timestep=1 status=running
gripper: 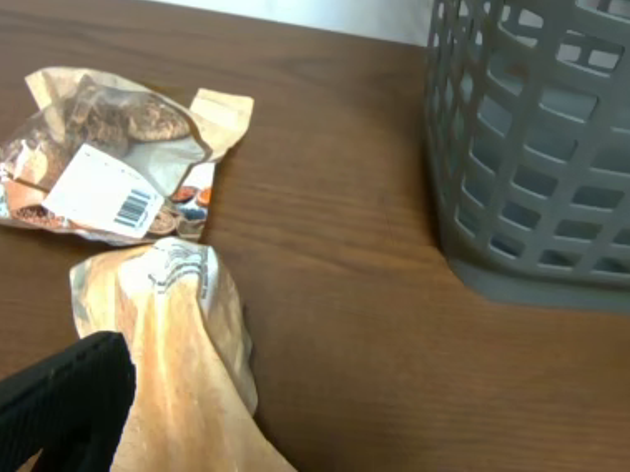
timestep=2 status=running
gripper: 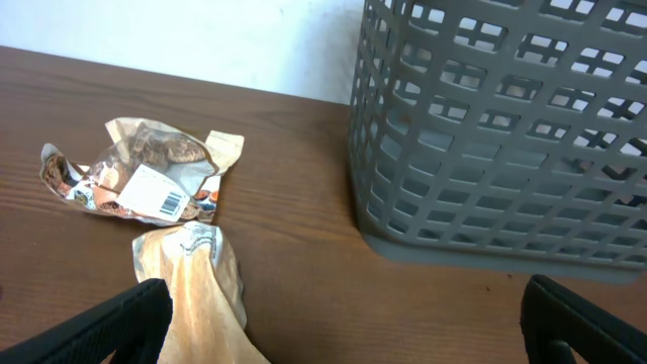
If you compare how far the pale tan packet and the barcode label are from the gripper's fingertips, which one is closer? the pale tan packet
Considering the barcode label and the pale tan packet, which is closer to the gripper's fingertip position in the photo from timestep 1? the pale tan packet
